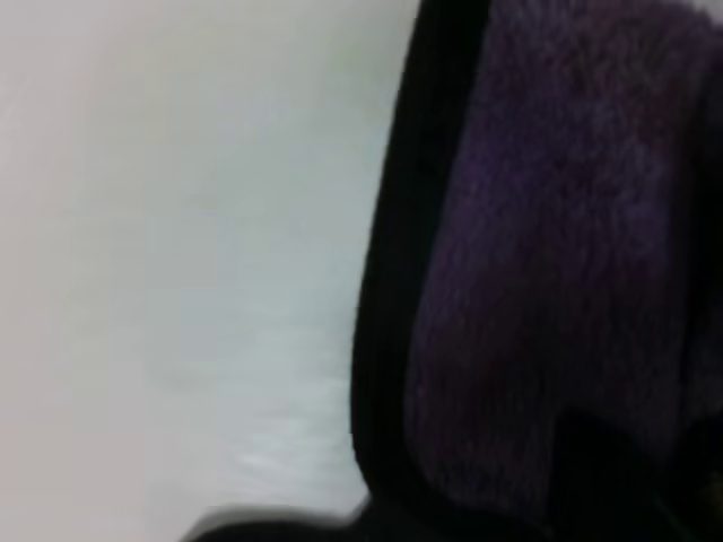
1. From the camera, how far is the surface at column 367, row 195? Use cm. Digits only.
13.3
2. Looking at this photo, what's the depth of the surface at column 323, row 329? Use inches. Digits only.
5.4
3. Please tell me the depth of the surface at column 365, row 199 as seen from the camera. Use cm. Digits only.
13.3
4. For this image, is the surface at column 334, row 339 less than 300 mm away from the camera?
Yes.
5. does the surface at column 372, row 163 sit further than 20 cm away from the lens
No.
